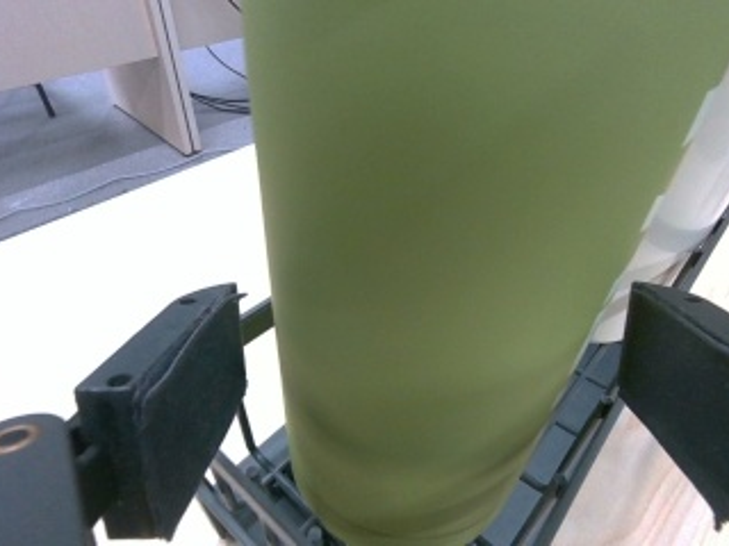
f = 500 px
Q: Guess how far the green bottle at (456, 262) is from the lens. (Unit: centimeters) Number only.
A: 5.4
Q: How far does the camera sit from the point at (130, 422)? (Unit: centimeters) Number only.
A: 6.5
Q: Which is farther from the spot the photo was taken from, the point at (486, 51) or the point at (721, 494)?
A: point at (721, 494)
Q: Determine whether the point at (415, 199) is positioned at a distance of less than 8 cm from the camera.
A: Yep.
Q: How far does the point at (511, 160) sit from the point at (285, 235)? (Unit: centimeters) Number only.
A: 3.1
